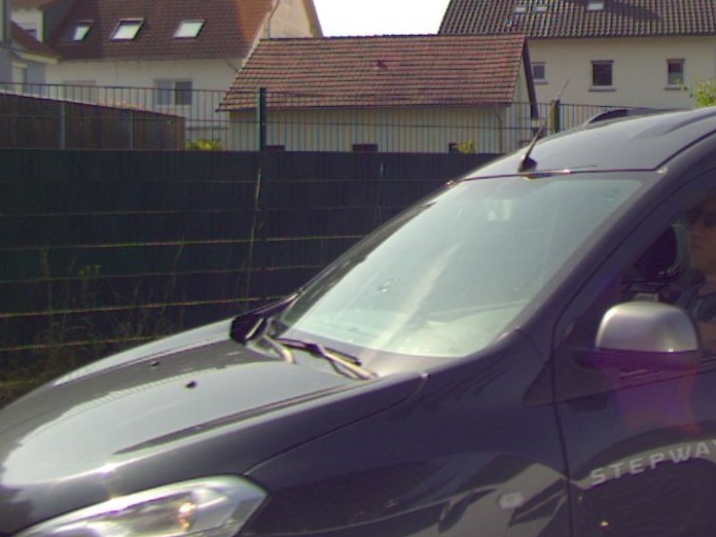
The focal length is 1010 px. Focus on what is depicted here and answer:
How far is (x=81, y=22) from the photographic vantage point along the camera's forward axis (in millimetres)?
50092

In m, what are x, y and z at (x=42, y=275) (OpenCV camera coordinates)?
(-1.96, 0.02, 6.80)

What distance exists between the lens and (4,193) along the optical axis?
672 centimetres

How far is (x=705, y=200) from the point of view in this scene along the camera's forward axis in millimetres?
3400

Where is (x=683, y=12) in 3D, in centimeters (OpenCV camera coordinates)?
(1425, -1070, 4211)

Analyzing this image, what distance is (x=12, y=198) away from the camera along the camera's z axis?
6689mm

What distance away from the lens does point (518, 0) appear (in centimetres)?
4600

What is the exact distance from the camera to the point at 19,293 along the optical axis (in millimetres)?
6774

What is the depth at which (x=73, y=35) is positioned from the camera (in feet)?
163

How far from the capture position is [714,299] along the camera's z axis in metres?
4.29

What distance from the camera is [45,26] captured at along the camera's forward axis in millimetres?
50429
